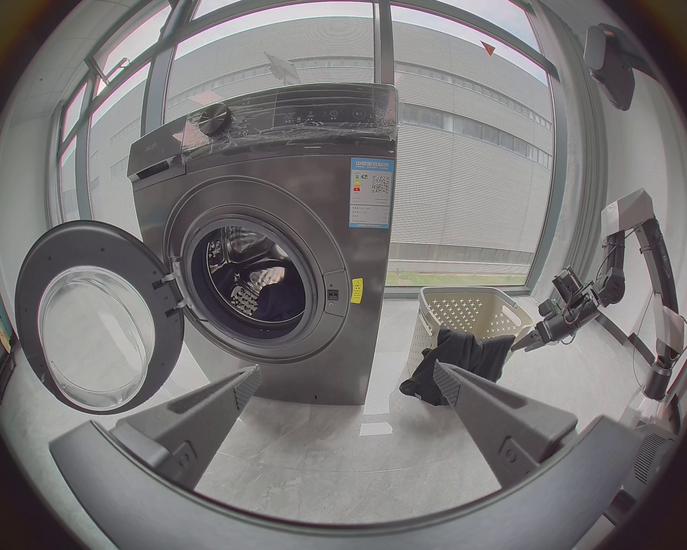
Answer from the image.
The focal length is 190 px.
1. Estimate depth: pixel (427,170).
(1) 0.936 m
(2) 1.808 m
(3) 0.485 m
(4) 3.489 m
(1) 0.936 m
2. Identify the one closer to the camera: pixel (373,377) or pixel (347,281).
(1) pixel (347,281)
(2) pixel (373,377)
(1) pixel (347,281)
3. how far away is pixel (173,240) from pixel (427,170)
(1) 1.925 m
(2) 1.186 m
(2) 1.186 m
4. How far off is pixel (293,315) from whoever took this picture?
(1) 0.362 m
(2) 0.518 m
(2) 0.518 m
5. What is the Euclidean distance between pixel (347,281) and pixel (293,315)?
(1) 0.377 m
(2) 0.251 m
(3) 0.567 m
(2) 0.251 m
6. How much distance separates the camera from pixel (287,233)?
(1) 0.315 m
(2) 0.176 m
(1) 0.315 m
